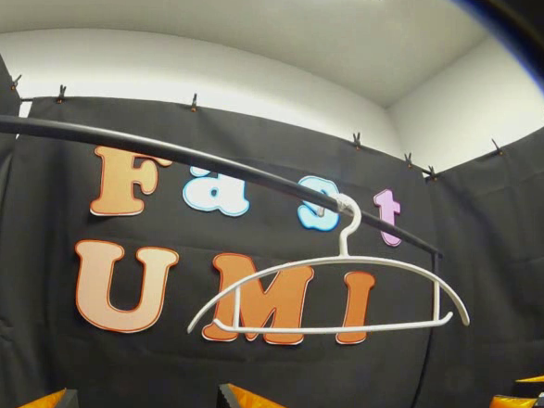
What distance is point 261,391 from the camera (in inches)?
30.40

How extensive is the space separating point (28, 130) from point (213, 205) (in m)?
0.82

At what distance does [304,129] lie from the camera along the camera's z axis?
135.2 cm

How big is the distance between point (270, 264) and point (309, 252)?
16.6 cm

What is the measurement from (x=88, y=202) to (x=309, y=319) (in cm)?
86.0

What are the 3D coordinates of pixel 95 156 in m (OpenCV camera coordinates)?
(-0.592, -0.214, 0.897)

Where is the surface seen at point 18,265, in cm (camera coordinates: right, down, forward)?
(-75.8, 19.4, 63.5)

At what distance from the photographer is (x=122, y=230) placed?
836mm

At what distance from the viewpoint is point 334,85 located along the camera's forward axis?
2.40 metres

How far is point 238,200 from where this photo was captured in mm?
1028

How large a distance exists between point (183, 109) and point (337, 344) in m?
1.17

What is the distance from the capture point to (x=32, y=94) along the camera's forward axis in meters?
0.93

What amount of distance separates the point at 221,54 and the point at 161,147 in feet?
7.02

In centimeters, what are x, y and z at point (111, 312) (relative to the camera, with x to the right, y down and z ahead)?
(-45.6, 36.4, 71.7)

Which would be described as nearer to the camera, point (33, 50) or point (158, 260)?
point (158, 260)

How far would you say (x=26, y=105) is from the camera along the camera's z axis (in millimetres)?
887

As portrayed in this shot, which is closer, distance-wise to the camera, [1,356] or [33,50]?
[1,356]

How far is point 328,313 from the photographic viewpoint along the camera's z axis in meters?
0.95

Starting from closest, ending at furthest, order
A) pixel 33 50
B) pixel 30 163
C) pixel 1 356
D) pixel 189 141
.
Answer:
pixel 1 356, pixel 30 163, pixel 189 141, pixel 33 50

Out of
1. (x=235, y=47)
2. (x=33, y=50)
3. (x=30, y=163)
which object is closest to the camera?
(x=30, y=163)

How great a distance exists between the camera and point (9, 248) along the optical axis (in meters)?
0.64

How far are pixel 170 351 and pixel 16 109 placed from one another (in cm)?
116.0
